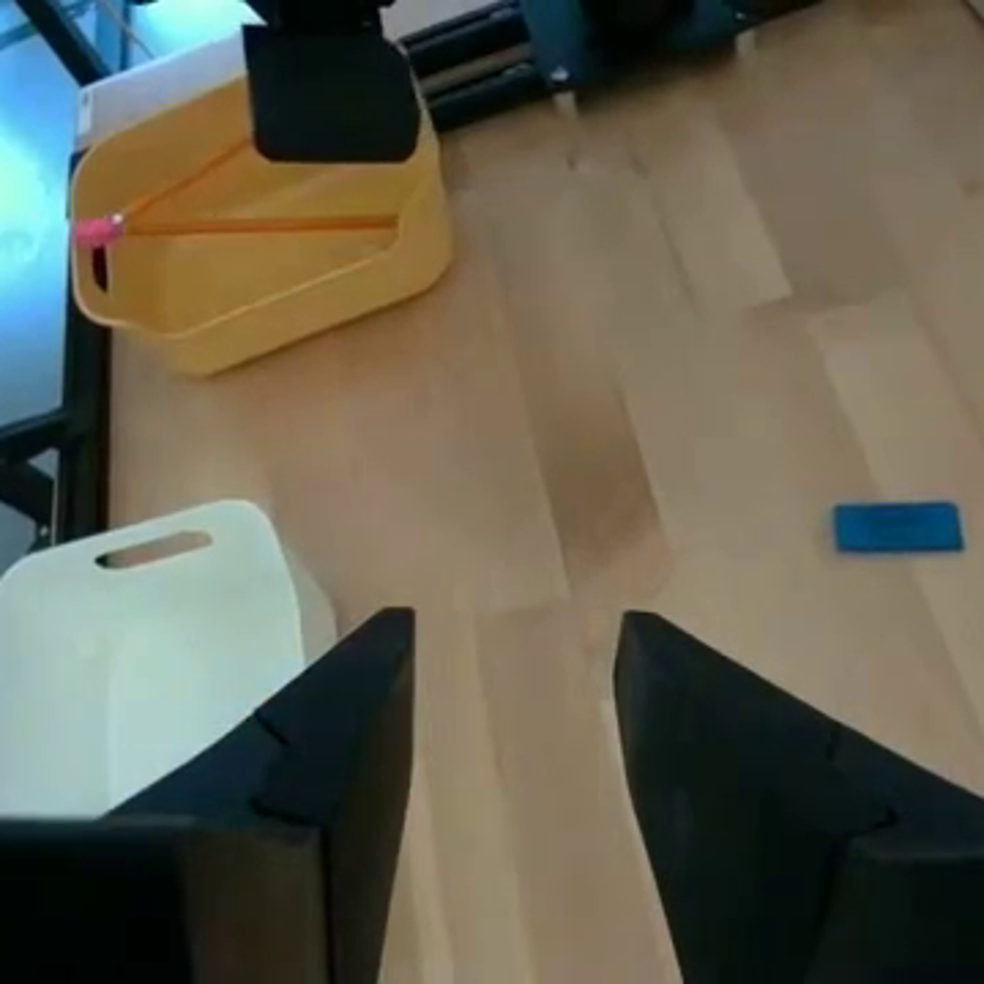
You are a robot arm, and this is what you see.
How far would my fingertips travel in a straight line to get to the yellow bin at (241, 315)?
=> approximately 394 mm
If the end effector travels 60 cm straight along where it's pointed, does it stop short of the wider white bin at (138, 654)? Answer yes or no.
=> no
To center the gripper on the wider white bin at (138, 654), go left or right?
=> left
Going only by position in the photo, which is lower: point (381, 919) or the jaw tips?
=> point (381, 919)
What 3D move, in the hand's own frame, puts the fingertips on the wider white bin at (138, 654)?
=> 165 mm to the left / 171 mm down / 298 mm forward
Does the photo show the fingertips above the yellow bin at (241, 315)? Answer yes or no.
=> no
